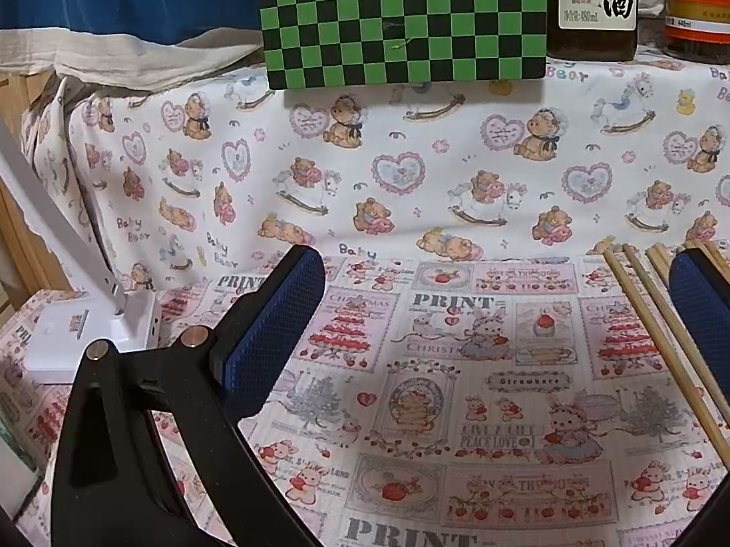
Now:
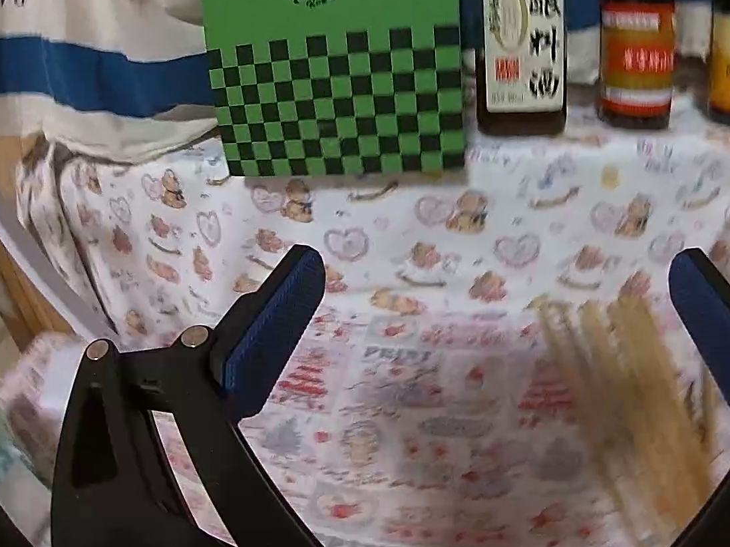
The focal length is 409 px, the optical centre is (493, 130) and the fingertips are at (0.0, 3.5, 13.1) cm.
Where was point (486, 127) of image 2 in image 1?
[555, 49]
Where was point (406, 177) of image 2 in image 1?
[474, 91]
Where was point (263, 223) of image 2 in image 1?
[301, 150]
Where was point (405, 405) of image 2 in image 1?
[466, 358]
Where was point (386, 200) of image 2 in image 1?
[449, 119]
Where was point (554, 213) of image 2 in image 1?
[628, 141]
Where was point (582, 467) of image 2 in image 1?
[677, 419]
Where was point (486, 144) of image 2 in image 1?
[558, 62]
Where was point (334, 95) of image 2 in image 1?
out of view
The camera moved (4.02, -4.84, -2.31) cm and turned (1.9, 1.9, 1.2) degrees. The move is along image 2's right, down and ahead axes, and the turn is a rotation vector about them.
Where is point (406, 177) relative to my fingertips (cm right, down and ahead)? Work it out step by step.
Match in image 1: (474, 91)
Lens distortion: small
Corrected for the turn = (474, 91) rotated by (-1.9, -1.9, -1.2) degrees = (460, 105)
Parallax in y = 105 − 177 = -72 px
Pixels from centre = 105 − 130 = -25 px
Depth = (focal length × move down − pixels from centre × move ahead) / parallax = (409 × (-4.84) − (-25) × (-2.31)) / (-72) = (-1979.56 − 57.75) / (-72) = -2037.31 / (-72) = 28.3 cm
Right of the camera = (x − centre x) × depth / focal length = (406 − 493) × 28.3 / 409 = -6.0 cm
Down from the camera = (y − centre y) × depth / focal length = (177 − 130) × 28.3 / 409 = 3.3 cm
Offset = (right, down, depth) − fingertips = (-6.0, 3.3, 28.3) − (0.0, 3.5, 13.1) = (-6.0, -0.2, 15.2) cm
If I closed now, would that point be between the fingertips? no
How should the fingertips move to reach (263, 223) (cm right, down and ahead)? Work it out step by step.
Match in image 1: (301, 150)
Lens distortion: too large to triangulate
Depth by eye ≈ 28.5 cm
Right of the camera ≈ -18.4 cm
Down from the camera ≈ 7.4 cm
Offset = (right, down, depth) − fingertips = (-18.4, 7.4, 28.5) − (0.0, 3.5, 13.1) = (-18.4, 3.9, 15.4) cm
If I closed now, would that point be between the fingertips? no
